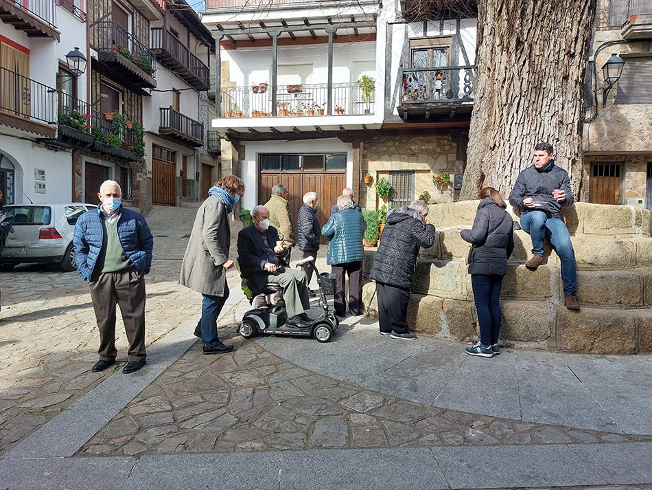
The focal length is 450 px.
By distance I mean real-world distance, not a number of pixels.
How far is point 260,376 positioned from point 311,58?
13.0 m

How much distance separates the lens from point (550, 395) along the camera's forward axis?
340 cm

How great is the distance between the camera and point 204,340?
4.39 meters

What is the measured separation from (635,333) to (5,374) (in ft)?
18.8

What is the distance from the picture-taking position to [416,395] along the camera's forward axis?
3455 mm

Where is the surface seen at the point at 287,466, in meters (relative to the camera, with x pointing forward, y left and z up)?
(2.52, 0.22, -1.24)

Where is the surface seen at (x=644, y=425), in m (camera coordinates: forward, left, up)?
(2.96, -2.09, -1.18)

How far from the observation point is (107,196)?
390 cm

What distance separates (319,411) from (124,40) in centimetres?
2002

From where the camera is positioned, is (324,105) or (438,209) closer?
(438,209)

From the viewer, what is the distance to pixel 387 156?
13914 millimetres

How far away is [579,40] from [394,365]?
14.4ft

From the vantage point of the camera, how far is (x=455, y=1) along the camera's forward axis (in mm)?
12133

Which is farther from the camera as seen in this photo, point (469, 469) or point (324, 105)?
point (324, 105)

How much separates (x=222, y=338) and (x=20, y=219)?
23.0 feet

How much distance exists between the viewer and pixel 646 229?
5.21 meters

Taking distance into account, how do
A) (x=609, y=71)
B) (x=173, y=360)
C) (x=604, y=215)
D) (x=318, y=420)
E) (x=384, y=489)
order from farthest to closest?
(x=609, y=71) → (x=604, y=215) → (x=173, y=360) → (x=318, y=420) → (x=384, y=489)

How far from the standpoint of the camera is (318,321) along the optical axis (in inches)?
189

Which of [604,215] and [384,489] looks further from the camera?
[604,215]

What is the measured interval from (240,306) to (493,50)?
475 centimetres

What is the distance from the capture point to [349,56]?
46.7 ft

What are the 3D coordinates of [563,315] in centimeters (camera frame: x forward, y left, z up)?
(434, -230, -68)

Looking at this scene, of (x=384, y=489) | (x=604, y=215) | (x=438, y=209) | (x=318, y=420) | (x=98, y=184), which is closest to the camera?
(x=384, y=489)
